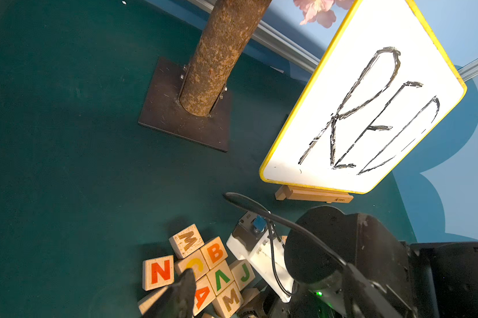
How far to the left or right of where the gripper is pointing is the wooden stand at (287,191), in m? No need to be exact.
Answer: 0.04m to the right.
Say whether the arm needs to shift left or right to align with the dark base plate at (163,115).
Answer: Left.
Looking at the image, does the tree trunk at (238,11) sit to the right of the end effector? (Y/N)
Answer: N.
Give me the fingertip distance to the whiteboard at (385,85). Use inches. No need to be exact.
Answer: 12in.
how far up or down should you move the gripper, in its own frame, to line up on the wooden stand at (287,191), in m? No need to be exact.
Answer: 0.12m down.
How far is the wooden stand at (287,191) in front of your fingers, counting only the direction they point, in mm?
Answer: 223mm.
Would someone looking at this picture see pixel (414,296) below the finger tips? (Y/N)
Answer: Y.
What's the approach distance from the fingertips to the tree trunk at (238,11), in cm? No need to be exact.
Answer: 19cm.
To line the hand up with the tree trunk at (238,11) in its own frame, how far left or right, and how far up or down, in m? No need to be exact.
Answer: 0.03m to the left, 0.13m up.
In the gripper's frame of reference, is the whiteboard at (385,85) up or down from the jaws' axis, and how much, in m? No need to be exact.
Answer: 0.05m up.
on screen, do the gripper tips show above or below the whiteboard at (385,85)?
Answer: Below.
